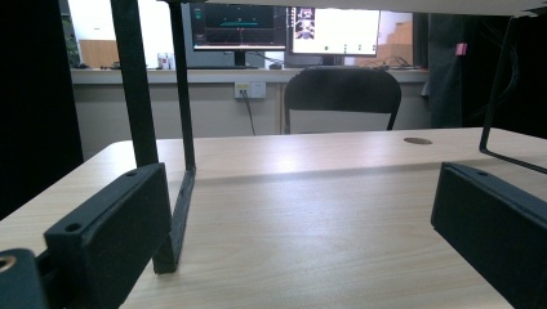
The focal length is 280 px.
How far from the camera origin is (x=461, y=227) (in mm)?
82

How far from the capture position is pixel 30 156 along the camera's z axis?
107.8 cm

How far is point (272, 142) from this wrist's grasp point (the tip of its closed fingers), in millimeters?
416

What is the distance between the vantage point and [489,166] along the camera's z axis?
0.405m

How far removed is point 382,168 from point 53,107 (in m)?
1.267

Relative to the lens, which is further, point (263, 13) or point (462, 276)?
point (263, 13)

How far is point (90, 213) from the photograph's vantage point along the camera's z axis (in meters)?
0.063

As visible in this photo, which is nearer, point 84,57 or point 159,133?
point 159,133

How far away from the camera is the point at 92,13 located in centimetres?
347.6

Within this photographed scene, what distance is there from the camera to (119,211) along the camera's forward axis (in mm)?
67

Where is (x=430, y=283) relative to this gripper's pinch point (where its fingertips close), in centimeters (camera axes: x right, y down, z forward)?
(9.5, 7.9, 7.2)

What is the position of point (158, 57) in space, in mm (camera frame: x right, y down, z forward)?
(-664, -564, 1606)

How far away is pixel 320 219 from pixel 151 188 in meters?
0.205

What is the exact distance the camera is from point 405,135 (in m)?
0.571

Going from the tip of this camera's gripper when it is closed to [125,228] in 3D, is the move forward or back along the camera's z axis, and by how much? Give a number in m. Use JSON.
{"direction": "back", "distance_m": 0.044}

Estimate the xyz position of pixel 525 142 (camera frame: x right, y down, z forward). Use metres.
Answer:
(0.485, -0.025, 0.536)

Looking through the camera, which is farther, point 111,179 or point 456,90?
point 456,90

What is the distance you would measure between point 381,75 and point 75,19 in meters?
4.088

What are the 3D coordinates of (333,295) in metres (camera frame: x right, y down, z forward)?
(0.038, 0.089, 0.177)

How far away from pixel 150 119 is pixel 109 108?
1.475 meters

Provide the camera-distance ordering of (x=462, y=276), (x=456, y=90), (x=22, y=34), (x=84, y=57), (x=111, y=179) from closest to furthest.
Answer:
(x=462, y=276)
(x=111, y=179)
(x=22, y=34)
(x=456, y=90)
(x=84, y=57)

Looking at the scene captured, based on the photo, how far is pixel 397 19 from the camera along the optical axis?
285.0 centimetres

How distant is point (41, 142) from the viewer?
109.6 cm

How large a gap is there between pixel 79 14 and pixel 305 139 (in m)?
4.247

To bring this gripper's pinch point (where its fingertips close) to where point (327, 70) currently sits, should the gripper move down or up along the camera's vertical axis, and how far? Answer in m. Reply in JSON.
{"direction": "up", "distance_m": 0.317}

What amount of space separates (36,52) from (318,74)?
106.0cm

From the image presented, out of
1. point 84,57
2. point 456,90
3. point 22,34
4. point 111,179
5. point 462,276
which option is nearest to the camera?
point 462,276
